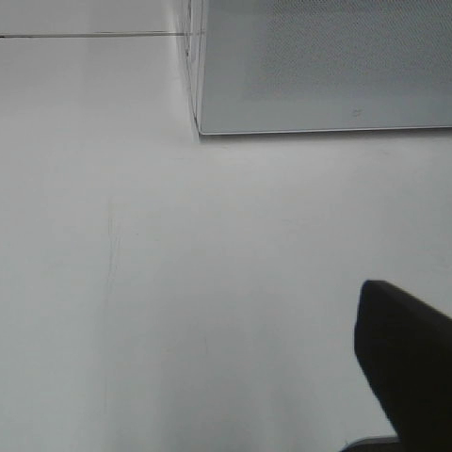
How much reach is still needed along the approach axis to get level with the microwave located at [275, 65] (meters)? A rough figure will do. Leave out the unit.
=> 0.40
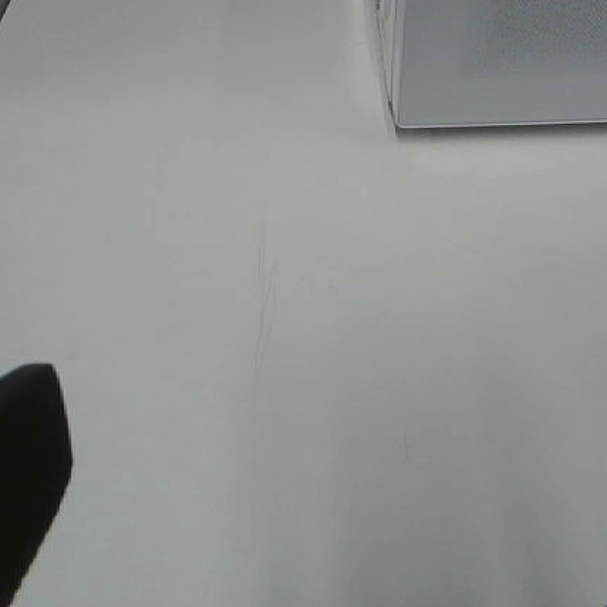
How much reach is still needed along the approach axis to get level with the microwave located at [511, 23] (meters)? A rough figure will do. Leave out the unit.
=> 0.40
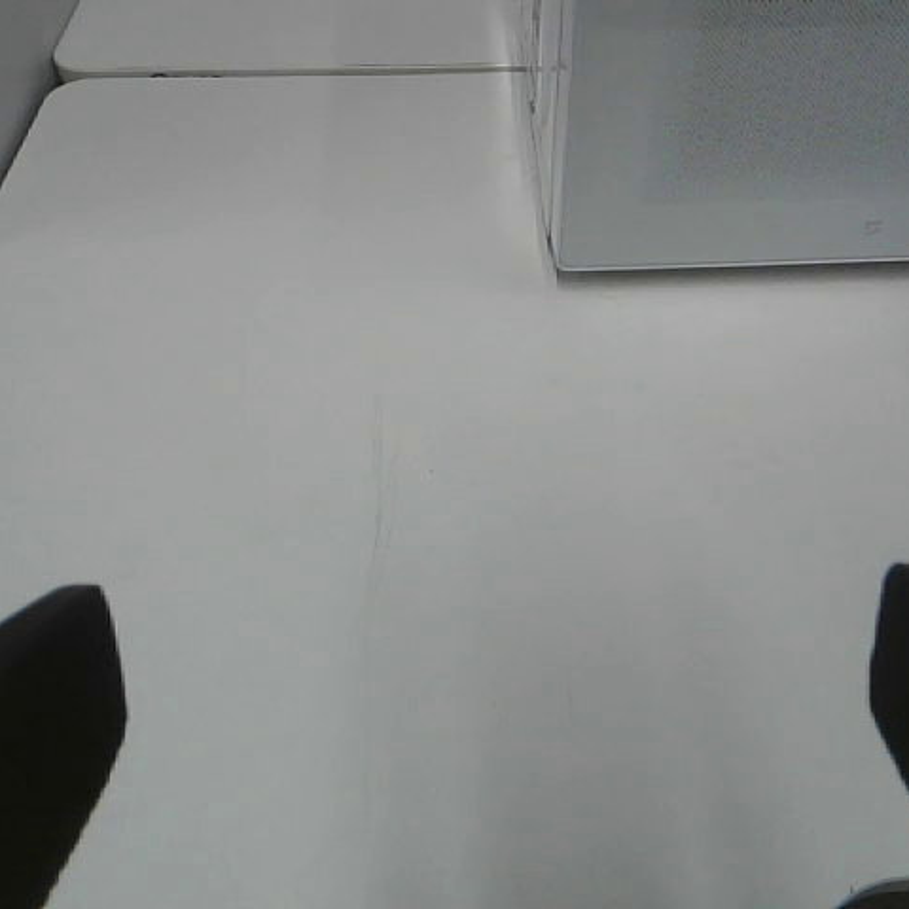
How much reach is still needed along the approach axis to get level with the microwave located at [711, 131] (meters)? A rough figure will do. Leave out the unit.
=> 0.40
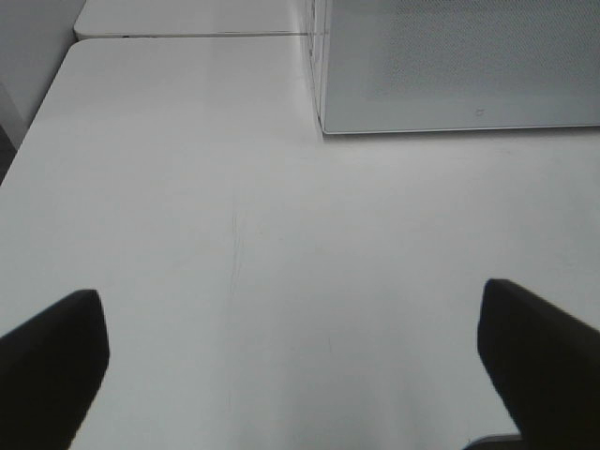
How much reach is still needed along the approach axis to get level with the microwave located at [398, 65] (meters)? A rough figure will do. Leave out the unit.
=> 0.40
